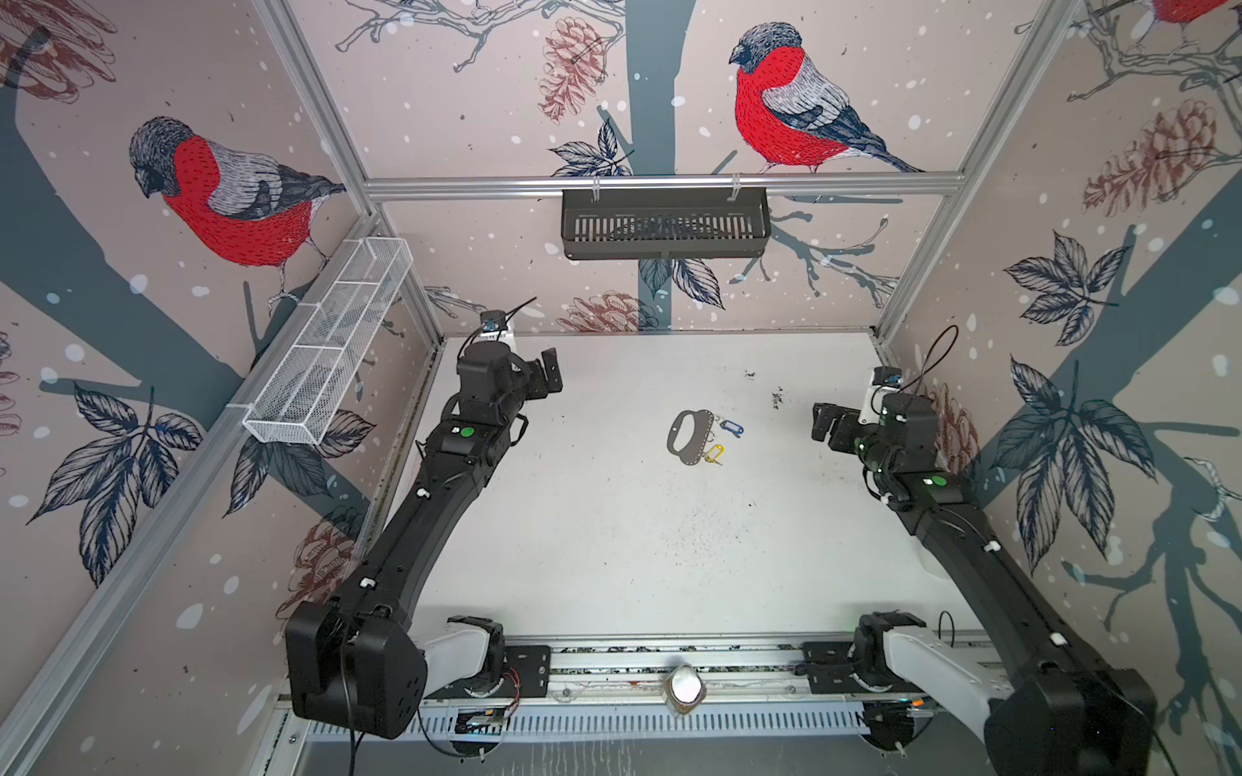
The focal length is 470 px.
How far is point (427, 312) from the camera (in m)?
1.232
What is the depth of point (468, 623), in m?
0.658
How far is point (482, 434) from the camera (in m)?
0.565
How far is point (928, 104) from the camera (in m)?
0.863
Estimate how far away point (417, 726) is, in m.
0.709
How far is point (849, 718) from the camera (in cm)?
70.4
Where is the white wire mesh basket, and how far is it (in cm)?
(297, 403), 71.9 cm
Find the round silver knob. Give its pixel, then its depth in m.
(684, 688), 0.641 m
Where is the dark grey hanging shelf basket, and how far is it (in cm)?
(595, 226), 97.3 cm
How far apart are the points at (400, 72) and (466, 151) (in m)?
0.159
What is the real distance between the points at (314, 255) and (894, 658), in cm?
113.2
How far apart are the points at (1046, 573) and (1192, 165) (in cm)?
61.1
